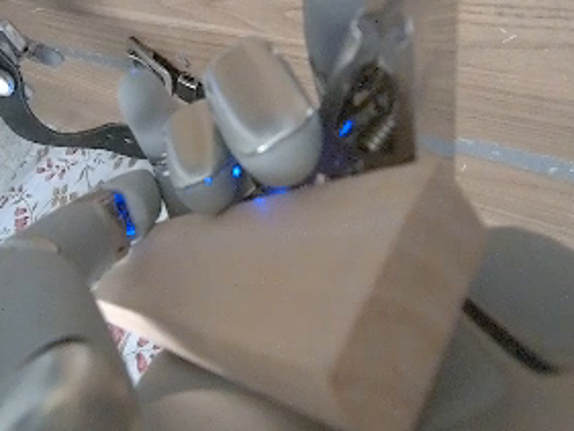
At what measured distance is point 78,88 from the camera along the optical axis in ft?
2.226

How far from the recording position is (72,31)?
0.527 metres

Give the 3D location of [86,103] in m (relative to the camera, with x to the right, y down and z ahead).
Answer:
(-0.340, -0.174, 0.717)

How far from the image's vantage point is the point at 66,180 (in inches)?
34.12

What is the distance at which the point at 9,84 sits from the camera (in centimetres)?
35.3

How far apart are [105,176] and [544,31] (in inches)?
30.35

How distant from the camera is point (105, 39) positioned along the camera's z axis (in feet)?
1.659

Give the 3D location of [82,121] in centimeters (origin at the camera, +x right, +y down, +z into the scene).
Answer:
(-39.3, -16.4, 81.2)

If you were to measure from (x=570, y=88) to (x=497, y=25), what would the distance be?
5.8cm

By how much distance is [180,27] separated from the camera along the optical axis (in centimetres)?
41.7

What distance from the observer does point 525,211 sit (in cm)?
41.5

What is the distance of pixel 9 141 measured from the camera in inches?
37.75

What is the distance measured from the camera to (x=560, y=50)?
0.277 m

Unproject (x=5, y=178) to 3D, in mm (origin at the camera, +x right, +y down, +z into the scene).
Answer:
(-664, -78, 978)
